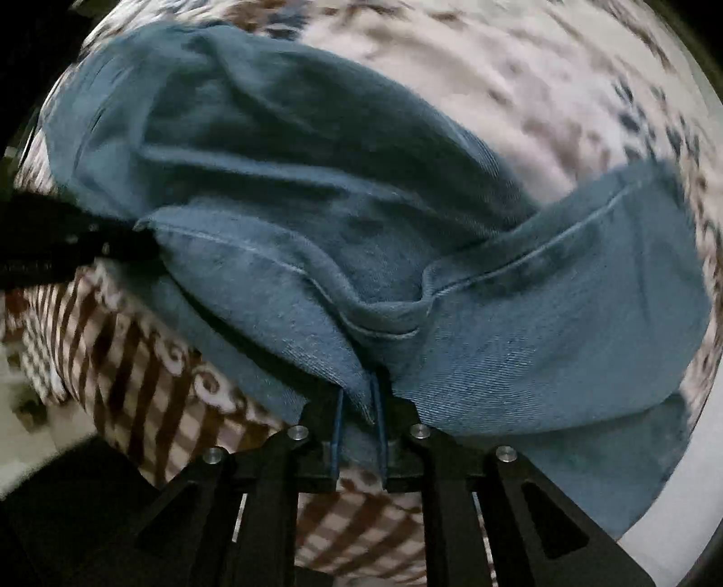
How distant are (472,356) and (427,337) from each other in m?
0.020

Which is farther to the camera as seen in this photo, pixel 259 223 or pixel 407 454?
pixel 259 223

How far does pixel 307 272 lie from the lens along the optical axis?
3.90 inches

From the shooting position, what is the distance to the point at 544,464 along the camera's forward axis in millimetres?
97

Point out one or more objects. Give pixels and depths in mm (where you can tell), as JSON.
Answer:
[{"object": "stitched hem", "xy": [553, 225]}, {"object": "pants", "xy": [344, 190], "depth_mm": 97}]

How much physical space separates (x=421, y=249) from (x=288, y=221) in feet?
0.173

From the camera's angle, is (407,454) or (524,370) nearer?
(407,454)

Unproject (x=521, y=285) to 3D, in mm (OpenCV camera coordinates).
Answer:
(64, -10, 94)

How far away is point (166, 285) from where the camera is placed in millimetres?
111

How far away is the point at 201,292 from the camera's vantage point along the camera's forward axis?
10.2 centimetres

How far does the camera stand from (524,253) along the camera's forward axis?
0.090 m

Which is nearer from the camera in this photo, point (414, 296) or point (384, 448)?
point (384, 448)

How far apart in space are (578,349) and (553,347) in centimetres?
1.5

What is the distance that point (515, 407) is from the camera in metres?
0.093

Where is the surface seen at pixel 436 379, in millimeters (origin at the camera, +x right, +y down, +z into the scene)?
(30, 26, 99)

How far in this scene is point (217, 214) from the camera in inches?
4.02

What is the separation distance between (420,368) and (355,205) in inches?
2.59

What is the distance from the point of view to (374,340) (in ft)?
0.313
